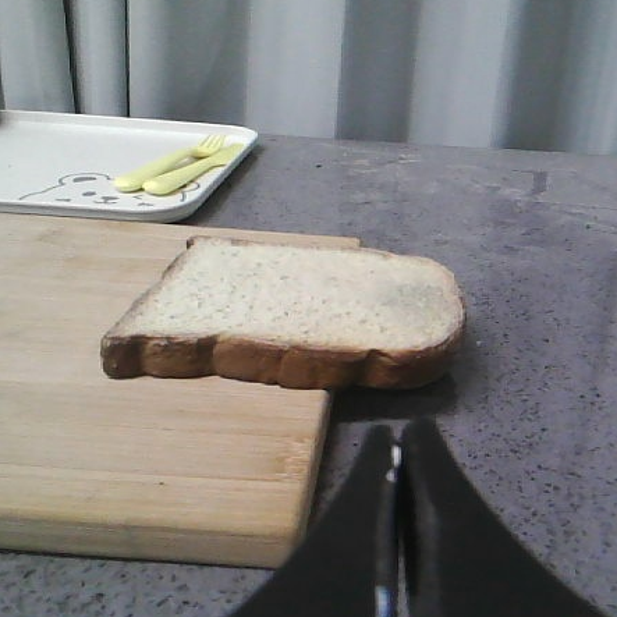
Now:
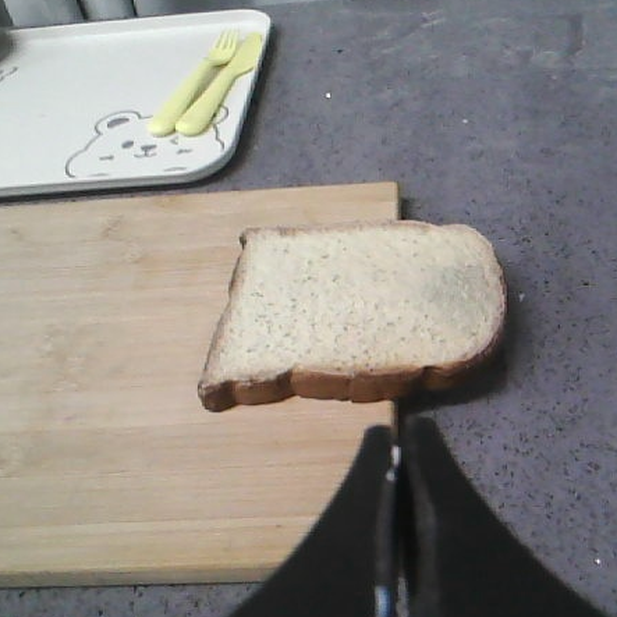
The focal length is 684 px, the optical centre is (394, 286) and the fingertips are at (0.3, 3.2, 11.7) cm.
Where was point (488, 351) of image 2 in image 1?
[441, 348]
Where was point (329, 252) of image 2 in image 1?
[281, 260]
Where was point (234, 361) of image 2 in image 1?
[152, 323]
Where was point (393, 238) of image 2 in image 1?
[351, 259]
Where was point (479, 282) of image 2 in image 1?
[437, 298]
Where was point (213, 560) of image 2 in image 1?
[68, 507]
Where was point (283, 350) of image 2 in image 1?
[211, 321]
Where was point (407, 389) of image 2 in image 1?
[345, 376]
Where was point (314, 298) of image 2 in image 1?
[256, 288]
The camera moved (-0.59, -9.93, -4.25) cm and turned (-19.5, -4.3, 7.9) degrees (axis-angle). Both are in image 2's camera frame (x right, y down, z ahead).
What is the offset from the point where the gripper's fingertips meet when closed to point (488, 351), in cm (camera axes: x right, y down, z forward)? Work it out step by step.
Match in image 1: (441, 348)
Lens distortion: small
Without the rotation = (441, 348) rotated by (19.5, 4.3, -7.9) degrees = (487, 100)
Disparity in y = 100 - 351 = -251 px
Pixels from centre = 100 - 286 = -186 px
Depth = (focal length × move down - pixels from centre × move ahead) / disparity = (684 × (-9.93) - (-186) × (-4.25)) / (-251) = (-6792.12 - 790.5) / (-251) = -7582.62 / (-251) = 30.2 cm
Right of the camera = (x - centre x) × depth / focal length = (488 - 394) × 30.2 / 684 = 4.2 cm
Down from the camera = (y - centre y) × depth / focal length = (351 - 286) × 30.2 / 684 = 2.9 cm
Offset = (right, down, depth) - fingertips = (4.2, 2.9, 30.2) - (0.3, 3.2, 11.7) = (3.9, -0.3, 18.5) cm
Would the fingertips close on that exact spot? no
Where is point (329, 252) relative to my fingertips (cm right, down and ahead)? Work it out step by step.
Match in image 1: (281, 260)
Lens distortion: small
Without the rotation = (281, 260) rotated by (19.5, 4.3, -7.9) degrees = (308, 30)
Disparity in y = 30 - 252 = -222 px
Pixels from centre = 30 - 286 = -256 px
Depth = (focal length × move down - pixels from centre × move ahead) / disparity = (684 × (-9.93) - (-256) × (-4.25)) / (-222) = (-6792.12 - 1088) / (-222) = -7880.12 / (-222) = 35.5 cm
Right of the camera = (x - centre x) × depth / focal length = (329 - 394) × 35.5 / 684 = -3.4 cm
Down from the camera = (y - centre y) × depth / focal length = (252 - 286) × 35.5 / 684 = -1.8 cm
Offset = (right, down, depth) - fingertips = (-3.4, -1.8, 35.5) - (0.3, 3.2, 11.7) = (-3.7, -5.0, 23.8) cm
Would the fingertips close on that exact spot? no
